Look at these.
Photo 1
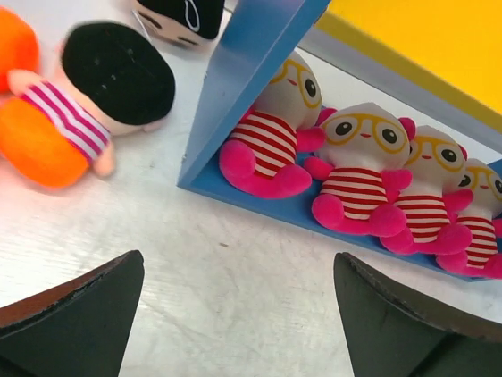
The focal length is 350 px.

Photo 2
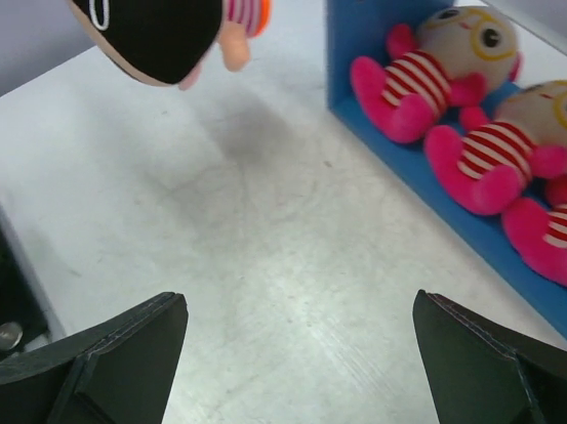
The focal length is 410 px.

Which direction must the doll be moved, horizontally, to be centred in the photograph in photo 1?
left
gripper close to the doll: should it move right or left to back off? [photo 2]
left
